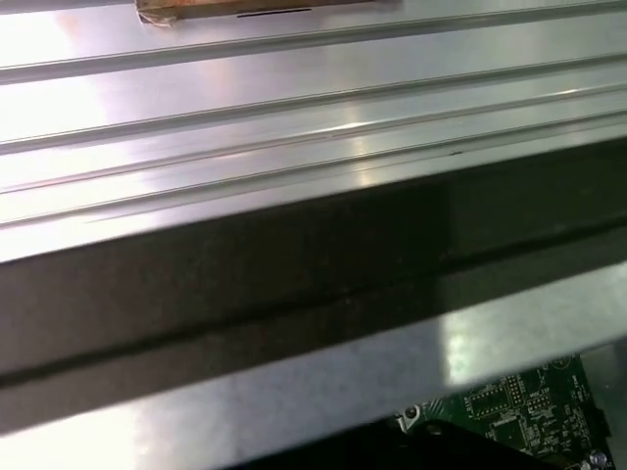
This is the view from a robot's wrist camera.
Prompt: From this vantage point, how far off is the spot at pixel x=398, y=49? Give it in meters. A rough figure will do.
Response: Its depth is about 0.23 m.

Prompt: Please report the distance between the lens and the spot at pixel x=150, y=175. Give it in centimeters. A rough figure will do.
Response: Its depth is about 20 cm.

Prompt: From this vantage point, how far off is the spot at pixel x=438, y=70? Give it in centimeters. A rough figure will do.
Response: Roughly 23 cm.

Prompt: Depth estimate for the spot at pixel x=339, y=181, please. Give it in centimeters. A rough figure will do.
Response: The depth is 21 cm.

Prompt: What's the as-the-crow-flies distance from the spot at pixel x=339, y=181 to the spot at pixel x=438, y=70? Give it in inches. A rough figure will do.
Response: They're about 4 in apart.

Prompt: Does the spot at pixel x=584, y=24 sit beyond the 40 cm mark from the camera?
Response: No

